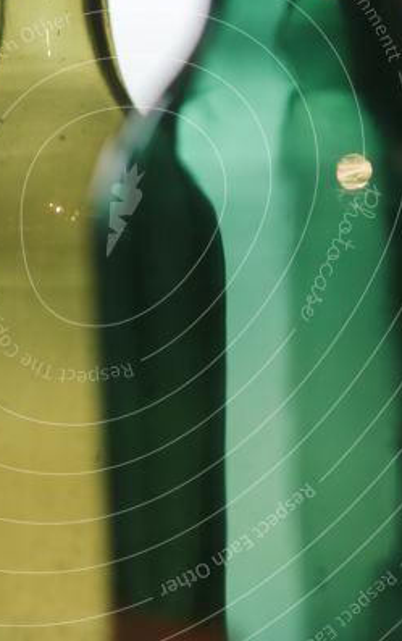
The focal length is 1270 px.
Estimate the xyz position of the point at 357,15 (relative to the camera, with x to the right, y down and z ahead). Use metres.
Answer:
(0.03, -0.07, 0.28)

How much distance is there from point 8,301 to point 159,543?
57 millimetres

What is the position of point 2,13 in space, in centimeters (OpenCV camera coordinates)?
(-4, -7, 27)

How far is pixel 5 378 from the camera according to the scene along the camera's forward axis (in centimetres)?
26

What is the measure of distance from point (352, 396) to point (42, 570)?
73 millimetres

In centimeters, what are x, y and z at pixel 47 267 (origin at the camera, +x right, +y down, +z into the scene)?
(-3, -1, 26)

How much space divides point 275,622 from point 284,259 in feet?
0.25

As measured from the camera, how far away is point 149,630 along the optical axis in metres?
0.26

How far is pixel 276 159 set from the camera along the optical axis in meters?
0.27

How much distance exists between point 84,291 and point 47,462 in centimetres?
4

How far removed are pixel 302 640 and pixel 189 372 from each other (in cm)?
6

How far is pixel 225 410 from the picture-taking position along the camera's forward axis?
0.27 m

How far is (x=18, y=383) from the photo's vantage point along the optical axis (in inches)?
10.2

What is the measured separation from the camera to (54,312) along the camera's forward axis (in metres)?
0.26

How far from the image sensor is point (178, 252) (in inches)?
10.3

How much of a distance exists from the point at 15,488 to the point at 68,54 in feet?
0.30

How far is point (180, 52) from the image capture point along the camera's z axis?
273 mm

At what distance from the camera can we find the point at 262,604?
10.5 inches
